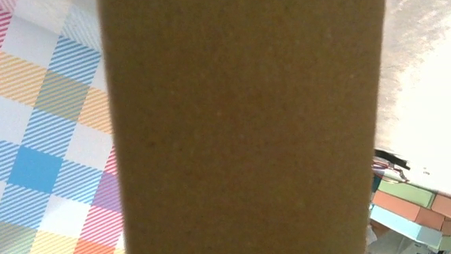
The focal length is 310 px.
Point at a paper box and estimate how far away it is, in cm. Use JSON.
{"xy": [243, 167], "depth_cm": 5.2}
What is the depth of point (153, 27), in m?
0.047
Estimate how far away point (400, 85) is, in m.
0.176
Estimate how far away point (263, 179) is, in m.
0.053
